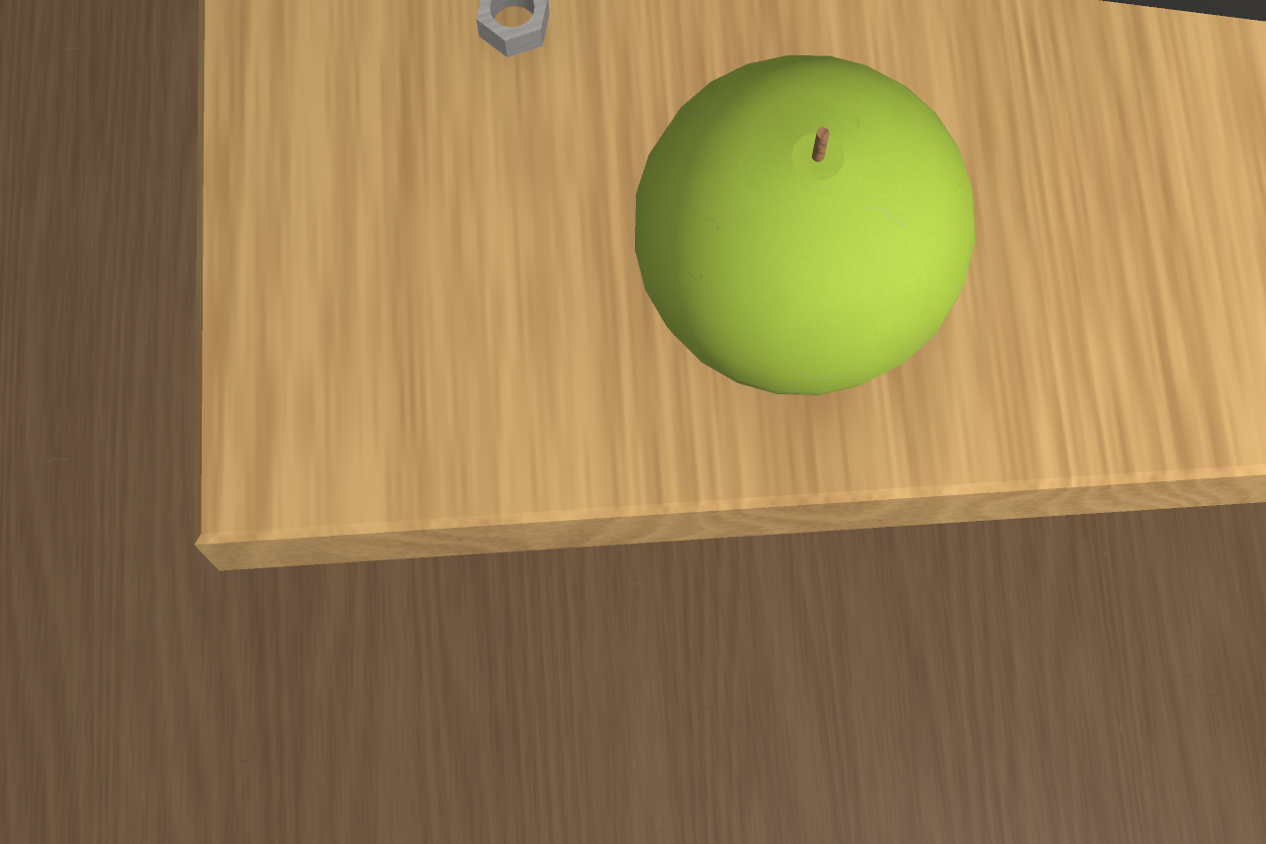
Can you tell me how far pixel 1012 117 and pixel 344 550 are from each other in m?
0.192

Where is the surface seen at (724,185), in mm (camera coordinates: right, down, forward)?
(18, -48, 363)

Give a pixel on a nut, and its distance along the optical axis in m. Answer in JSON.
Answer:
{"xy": [512, 36], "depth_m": 0.436}

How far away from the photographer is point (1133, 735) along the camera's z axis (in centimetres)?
117.8

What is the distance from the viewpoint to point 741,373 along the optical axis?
15.06 inches

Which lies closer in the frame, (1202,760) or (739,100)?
(739,100)

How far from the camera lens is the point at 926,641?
1197mm

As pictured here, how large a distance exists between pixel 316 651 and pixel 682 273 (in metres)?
0.873

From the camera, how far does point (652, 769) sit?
1171 mm

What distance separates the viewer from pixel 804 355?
14.58 inches

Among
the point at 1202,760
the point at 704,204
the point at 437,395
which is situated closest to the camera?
the point at 704,204

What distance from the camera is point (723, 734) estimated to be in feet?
3.865

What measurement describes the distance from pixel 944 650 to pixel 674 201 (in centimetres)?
87.1

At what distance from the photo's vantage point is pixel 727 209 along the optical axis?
0.362m

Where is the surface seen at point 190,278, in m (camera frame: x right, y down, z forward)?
(-0.314, -0.102, 1.278)

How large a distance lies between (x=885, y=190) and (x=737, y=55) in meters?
0.098

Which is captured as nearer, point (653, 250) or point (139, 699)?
point (653, 250)

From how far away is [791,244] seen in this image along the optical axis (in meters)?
0.359
